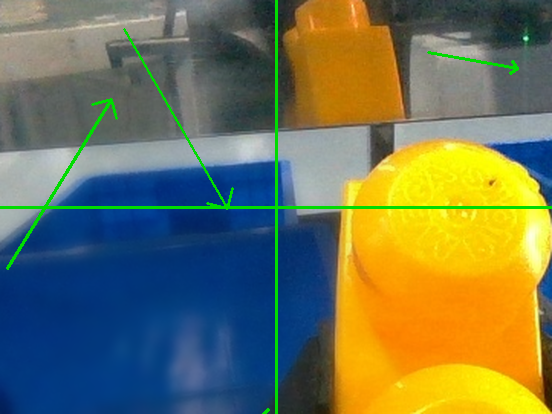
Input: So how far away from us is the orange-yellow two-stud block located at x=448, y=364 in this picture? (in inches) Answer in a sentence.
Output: I'd say 2.7in.
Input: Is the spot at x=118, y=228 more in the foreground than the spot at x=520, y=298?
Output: no
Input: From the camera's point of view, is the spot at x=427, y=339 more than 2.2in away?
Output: yes
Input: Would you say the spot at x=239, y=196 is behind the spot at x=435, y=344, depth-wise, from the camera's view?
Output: yes
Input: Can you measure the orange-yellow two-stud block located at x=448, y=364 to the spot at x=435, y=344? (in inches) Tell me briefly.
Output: ~0.2in
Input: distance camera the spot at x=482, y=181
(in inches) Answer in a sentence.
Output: It's roughly 2.9in from the lens.
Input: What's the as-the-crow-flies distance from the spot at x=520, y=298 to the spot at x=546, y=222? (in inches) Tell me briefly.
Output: Close to 0.4in.
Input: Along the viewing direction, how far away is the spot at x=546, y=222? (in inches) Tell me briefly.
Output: Around 2.8in.
